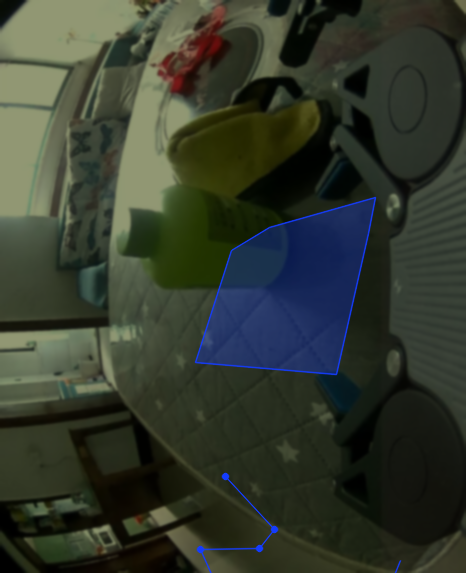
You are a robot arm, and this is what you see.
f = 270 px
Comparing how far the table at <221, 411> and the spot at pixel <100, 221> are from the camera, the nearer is the table at <221, 411>.
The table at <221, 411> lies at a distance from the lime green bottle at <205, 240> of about 0.20 meters.
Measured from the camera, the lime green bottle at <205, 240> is 0.15 meters away.
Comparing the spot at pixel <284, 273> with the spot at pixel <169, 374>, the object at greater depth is the spot at pixel <169, 374>.
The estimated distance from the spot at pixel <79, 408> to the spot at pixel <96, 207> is 1.59 meters.
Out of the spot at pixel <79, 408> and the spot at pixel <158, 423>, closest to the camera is the spot at pixel <158, 423>.
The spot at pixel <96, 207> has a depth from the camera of 1.51 meters.
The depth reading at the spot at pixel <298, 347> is 0.20 meters.
